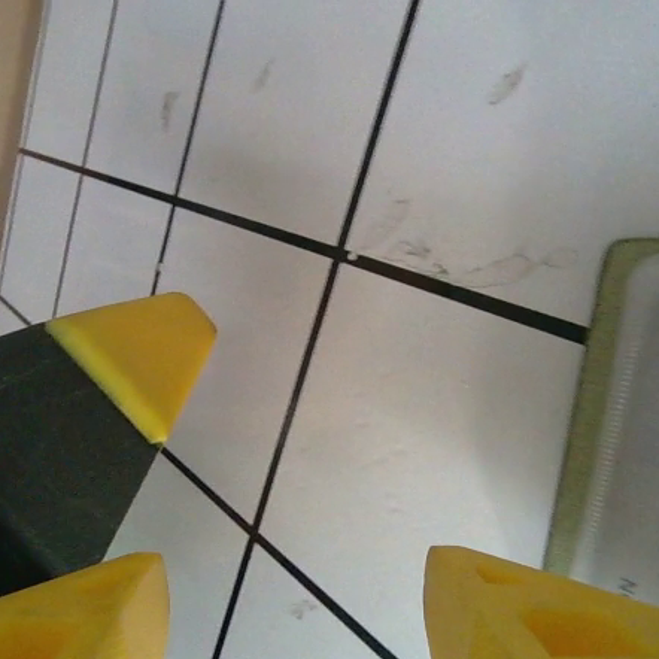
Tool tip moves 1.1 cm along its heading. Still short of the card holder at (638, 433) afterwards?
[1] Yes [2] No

1

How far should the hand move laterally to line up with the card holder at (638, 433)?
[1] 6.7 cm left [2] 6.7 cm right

2

